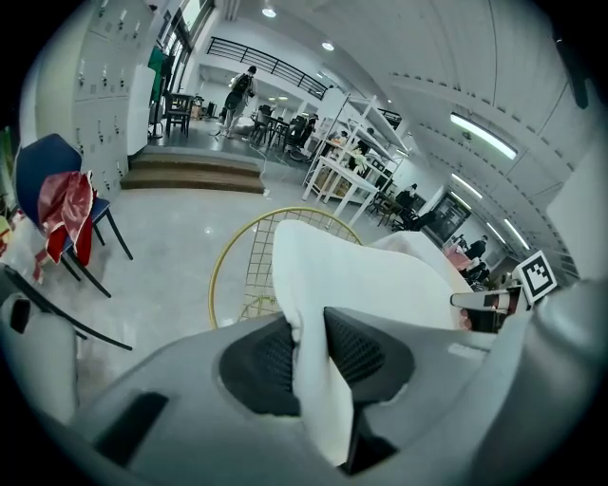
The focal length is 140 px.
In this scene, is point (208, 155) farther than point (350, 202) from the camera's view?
No

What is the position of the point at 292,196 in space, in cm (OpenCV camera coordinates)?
(-25.7, -69.3, 218.0)

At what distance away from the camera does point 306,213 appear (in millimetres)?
2002

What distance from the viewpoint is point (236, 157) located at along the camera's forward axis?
6.128ft

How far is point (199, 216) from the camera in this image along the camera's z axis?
1104mm

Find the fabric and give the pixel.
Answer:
(313, 380)

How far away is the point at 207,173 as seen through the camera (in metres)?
1.48

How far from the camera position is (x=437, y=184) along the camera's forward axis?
4.12 metres

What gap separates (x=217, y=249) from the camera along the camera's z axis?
98.0 cm

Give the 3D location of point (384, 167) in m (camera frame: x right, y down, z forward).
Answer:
(1.826, -1.785, 3.023)

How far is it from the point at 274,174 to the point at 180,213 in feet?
5.56

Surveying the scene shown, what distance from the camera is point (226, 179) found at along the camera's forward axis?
155.9 centimetres

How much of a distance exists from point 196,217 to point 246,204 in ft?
1.91

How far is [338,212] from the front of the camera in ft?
5.85

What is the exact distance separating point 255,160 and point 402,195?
380.8 cm

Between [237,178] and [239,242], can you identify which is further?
[237,178]

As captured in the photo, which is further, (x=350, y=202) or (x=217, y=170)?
(x=350, y=202)

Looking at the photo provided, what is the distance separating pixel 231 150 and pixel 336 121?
6.156 feet
